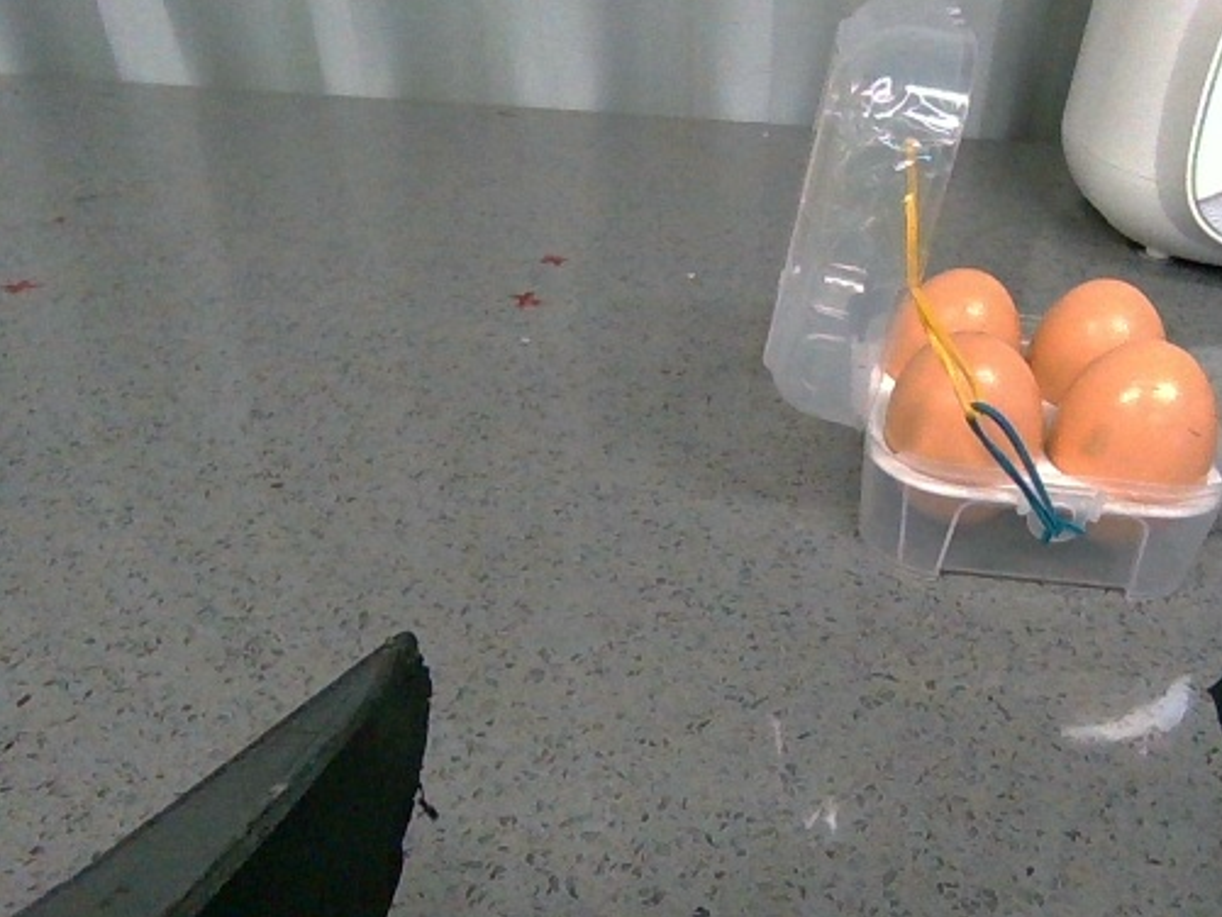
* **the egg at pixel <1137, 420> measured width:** 1.5in
